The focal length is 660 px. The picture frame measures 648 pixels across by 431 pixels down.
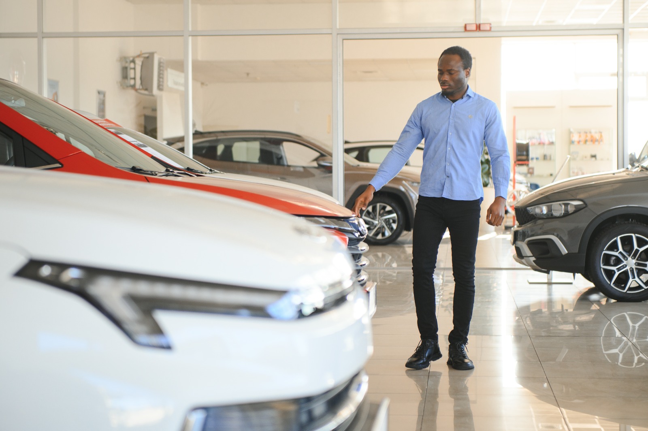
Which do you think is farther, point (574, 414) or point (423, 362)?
point (423, 362)

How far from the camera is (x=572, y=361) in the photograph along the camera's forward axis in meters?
3.86

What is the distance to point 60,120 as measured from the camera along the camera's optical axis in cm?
321

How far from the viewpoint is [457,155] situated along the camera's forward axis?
366cm

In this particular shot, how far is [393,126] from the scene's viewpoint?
26.5ft

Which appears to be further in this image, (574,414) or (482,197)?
(482,197)

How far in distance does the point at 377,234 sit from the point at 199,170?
469cm

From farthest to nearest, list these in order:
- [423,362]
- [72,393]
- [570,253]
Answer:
1. [570,253]
2. [423,362]
3. [72,393]

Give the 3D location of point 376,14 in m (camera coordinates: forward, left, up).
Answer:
(7.90, -0.63, 2.40)

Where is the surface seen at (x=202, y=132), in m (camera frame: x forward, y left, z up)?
(8.20, 1.50, 1.03)

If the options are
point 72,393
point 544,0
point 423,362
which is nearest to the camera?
point 72,393

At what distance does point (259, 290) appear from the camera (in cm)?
120

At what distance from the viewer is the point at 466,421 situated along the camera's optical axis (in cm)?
292

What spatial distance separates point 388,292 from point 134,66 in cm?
450

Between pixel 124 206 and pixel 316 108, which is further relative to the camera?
pixel 316 108

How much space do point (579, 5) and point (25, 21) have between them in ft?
22.3

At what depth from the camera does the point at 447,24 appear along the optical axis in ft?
25.6

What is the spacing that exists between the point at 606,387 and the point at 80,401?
2967 millimetres

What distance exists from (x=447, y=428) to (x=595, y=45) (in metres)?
6.16

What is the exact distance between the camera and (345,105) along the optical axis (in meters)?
8.05

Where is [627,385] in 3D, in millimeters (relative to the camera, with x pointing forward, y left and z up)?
(3385, -1551, -868)

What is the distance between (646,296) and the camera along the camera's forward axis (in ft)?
18.2

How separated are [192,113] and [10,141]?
551 centimetres
